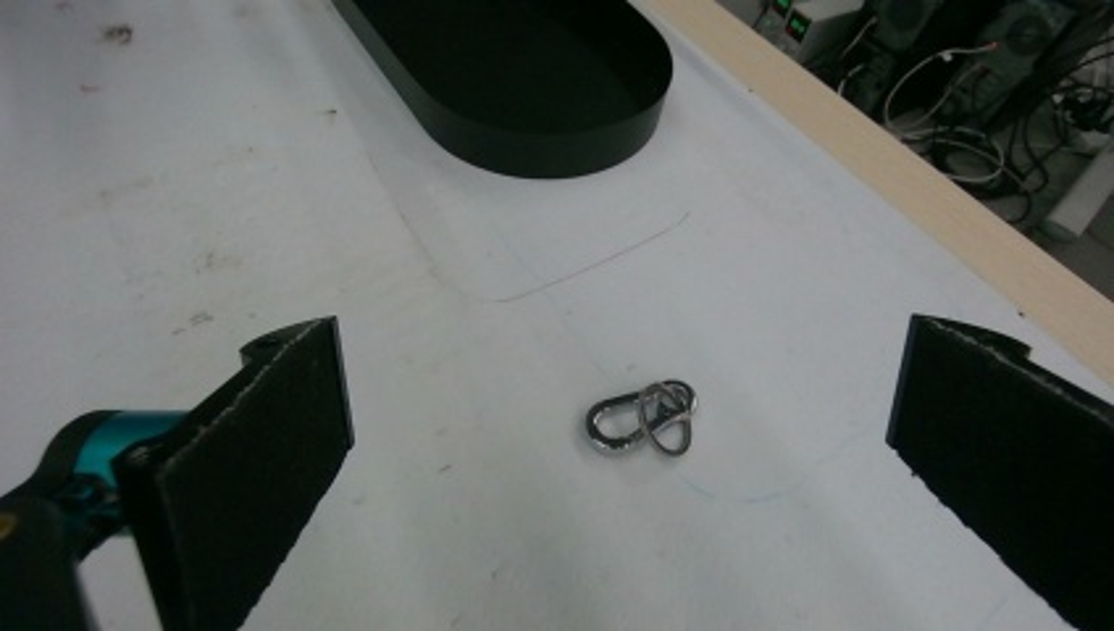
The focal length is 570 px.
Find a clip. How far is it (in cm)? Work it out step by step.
Location: (663, 403)
Edges: (587, 419), (689, 419)
Span in pixels = 689 - 587 = 102 px
Real span ~ 4.2 cm
Depth = focal length * real span / span in pixels = 570 * 4.2 / 102 = 23.5 cm
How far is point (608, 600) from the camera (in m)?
0.197
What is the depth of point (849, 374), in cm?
25.7
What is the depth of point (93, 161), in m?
0.292
